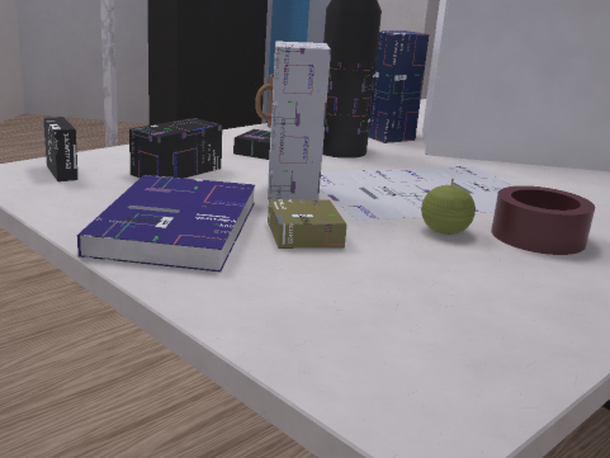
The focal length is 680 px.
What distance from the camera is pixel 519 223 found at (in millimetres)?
796

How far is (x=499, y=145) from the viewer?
116.4 cm

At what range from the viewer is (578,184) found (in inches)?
42.24

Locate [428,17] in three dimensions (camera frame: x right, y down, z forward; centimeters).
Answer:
(47.4, -82.4, 268.5)

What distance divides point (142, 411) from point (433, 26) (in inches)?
73.38

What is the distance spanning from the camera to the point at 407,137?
4.176ft

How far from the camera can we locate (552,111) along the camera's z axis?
1.14 metres

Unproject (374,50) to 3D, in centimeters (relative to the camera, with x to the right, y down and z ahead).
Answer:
(11.0, -28.5, 109.2)

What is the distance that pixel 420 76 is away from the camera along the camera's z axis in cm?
123.9

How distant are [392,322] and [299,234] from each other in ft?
0.59

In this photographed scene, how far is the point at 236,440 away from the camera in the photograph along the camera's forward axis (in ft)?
5.42

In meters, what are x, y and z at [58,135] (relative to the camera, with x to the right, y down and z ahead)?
(-0.334, -0.128, 0.895)

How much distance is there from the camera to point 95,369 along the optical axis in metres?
1.88

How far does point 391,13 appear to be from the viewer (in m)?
2.78
